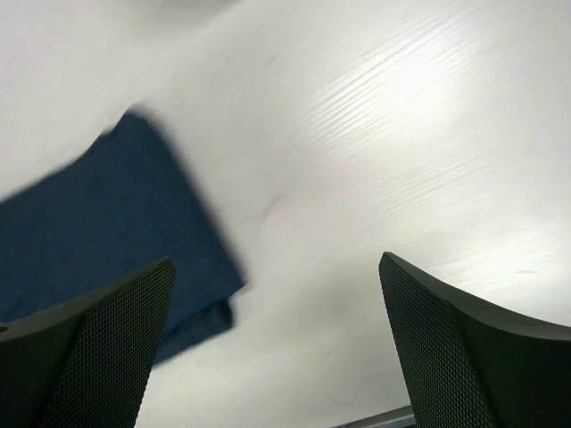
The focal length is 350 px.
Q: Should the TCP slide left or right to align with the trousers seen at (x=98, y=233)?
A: Left.
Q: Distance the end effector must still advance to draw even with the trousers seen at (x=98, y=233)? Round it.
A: The trousers seen at (x=98, y=233): 16cm.
